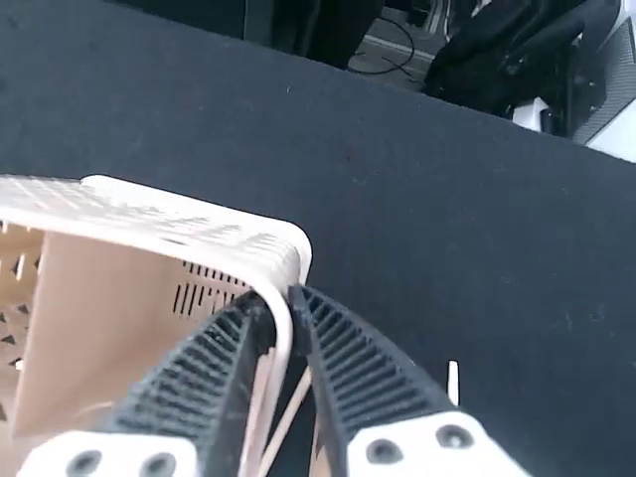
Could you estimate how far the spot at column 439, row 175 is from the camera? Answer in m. About 0.342 m.
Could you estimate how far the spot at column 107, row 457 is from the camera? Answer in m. About 0.072 m.
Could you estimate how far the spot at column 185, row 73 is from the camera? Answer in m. About 0.364 m.
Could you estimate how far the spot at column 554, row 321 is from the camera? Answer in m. About 0.298 m.
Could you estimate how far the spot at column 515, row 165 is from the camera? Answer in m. About 0.354 m.
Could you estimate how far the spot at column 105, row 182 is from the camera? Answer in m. About 0.302 m.
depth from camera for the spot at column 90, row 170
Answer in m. About 0.312 m.
